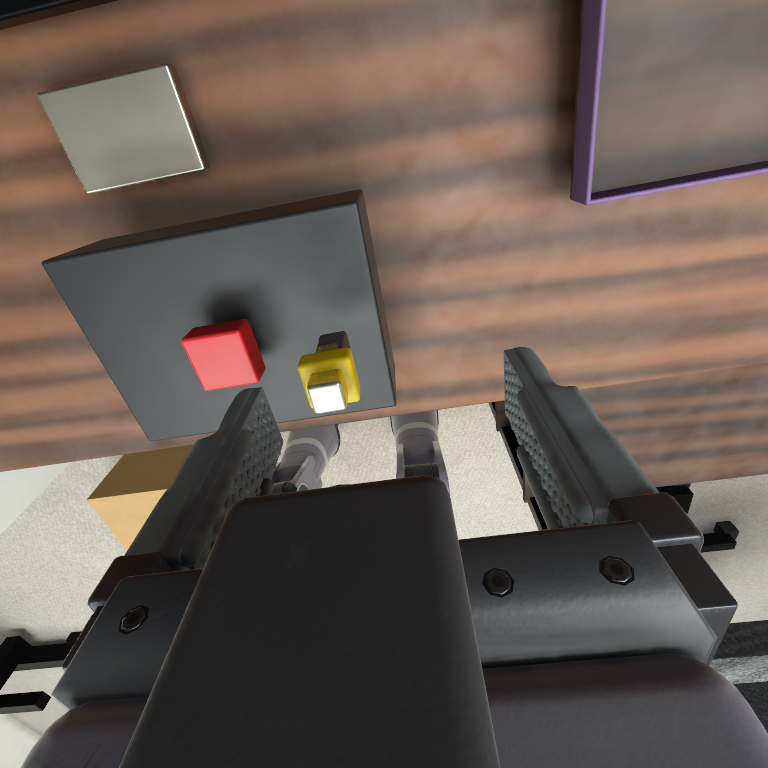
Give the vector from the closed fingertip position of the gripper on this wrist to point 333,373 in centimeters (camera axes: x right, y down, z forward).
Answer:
(-2.3, -1.0, 1.7)

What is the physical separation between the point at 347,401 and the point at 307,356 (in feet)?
0.092

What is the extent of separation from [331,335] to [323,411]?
52 millimetres

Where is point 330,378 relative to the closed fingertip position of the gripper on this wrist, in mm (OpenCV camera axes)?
(-23, -8, 13)

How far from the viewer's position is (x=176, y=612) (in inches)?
2.68

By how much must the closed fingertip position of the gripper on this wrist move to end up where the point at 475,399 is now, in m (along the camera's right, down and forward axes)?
(0.082, 0.008, 0.207)

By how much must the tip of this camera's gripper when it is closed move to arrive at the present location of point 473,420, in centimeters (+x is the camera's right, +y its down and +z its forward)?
(28.5, 11.1, 113.4)

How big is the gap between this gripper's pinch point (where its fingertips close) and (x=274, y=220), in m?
0.121

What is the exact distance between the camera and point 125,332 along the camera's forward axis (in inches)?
9.65

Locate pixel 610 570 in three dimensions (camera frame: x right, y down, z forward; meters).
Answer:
(0.034, 0.028, 0.061)

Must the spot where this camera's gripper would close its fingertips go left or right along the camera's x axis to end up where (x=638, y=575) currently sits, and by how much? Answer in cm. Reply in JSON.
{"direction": "right", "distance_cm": 3.7}

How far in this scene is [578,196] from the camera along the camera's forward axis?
24.7 centimetres

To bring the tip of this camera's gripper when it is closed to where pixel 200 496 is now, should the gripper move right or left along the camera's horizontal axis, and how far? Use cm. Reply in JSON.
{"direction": "left", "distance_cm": 4.9}

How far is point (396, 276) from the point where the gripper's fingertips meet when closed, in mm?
174

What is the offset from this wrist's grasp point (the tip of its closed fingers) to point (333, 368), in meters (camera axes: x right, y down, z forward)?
(-0.023, -0.013, 0.020)

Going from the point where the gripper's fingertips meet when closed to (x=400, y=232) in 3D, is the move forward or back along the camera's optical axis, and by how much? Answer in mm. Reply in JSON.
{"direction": "forward", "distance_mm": 133}

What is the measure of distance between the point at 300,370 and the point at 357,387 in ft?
0.088

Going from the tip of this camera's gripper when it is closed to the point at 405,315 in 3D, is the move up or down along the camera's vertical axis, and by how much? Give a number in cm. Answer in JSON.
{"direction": "up", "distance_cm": 6.1}

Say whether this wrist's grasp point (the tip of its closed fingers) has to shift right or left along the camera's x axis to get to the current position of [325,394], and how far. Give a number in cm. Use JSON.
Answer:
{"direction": "left", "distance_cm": 2.5}

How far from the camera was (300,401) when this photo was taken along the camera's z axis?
27.1 centimetres
